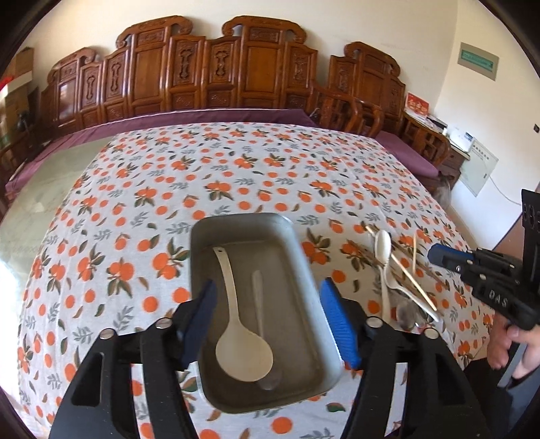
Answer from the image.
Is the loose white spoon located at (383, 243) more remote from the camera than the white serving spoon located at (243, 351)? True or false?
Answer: True.
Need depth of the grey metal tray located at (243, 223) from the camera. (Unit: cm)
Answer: 25.8
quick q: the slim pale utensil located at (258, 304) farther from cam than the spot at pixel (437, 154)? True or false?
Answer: False.
